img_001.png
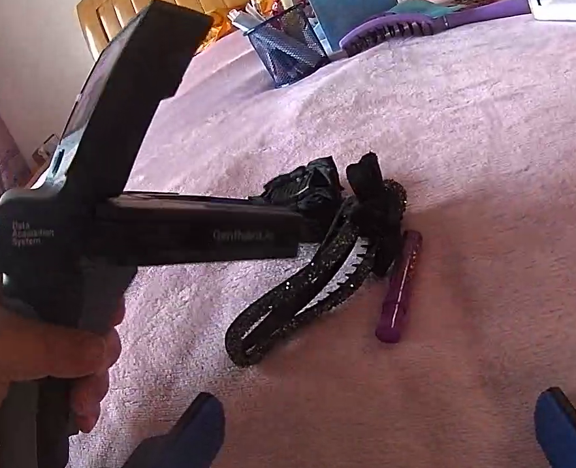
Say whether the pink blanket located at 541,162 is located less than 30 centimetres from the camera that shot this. Yep
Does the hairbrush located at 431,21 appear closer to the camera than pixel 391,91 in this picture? Nope
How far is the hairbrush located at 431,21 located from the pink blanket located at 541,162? Roughly 32.0 centimetres
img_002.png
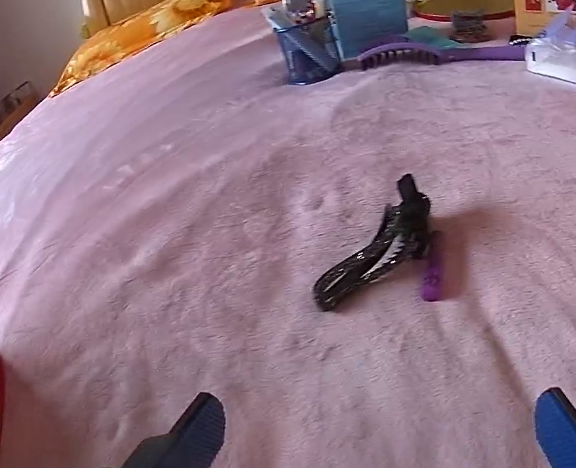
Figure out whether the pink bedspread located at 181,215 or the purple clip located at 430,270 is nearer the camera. The purple clip
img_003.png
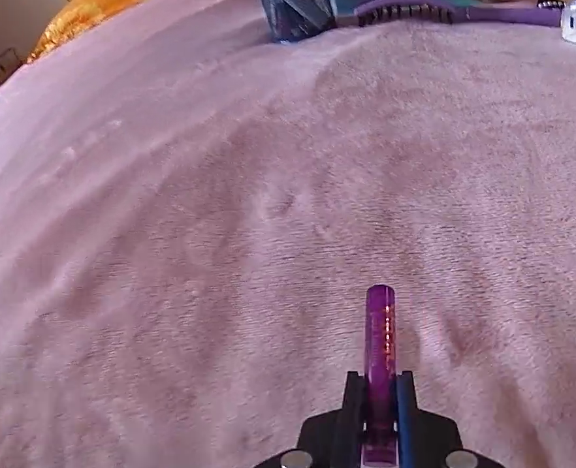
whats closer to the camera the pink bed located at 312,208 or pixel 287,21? The pink bed located at 312,208
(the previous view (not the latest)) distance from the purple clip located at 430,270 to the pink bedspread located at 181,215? Roughly 23.0 centimetres
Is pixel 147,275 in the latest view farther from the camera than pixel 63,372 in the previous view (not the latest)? Nope
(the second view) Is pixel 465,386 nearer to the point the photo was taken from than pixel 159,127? Yep
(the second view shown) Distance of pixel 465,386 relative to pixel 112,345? Roughly 24.0 centimetres
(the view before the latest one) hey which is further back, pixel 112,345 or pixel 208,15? Pixel 208,15
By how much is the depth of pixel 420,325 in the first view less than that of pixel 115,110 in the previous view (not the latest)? 57.2 centimetres
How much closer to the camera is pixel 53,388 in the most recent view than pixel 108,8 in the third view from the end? 141.9 centimetres
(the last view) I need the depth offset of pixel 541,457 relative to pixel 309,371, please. Roughly -5.7 centimetres
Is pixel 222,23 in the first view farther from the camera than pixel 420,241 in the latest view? Yep
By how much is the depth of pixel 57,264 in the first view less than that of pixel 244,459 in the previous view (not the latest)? 6.6 centimetres
